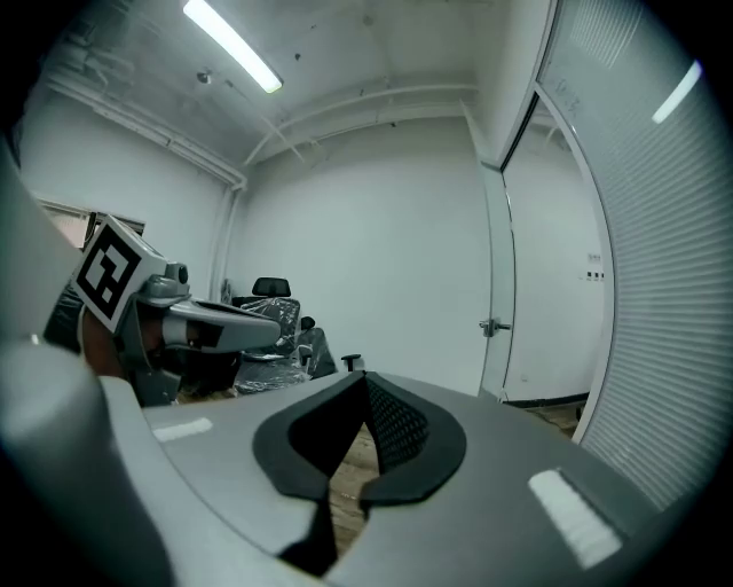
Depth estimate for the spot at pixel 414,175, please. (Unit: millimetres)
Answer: 1519 millimetres
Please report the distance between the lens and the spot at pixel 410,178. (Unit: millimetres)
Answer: 1528 millimetres
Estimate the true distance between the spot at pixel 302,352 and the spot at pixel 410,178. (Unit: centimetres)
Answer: 183.7 centimetres
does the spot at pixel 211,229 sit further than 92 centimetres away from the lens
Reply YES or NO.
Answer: YES
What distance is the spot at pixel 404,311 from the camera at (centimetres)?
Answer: 147.0 centimetres
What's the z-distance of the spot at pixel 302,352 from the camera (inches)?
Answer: 44.1 inches
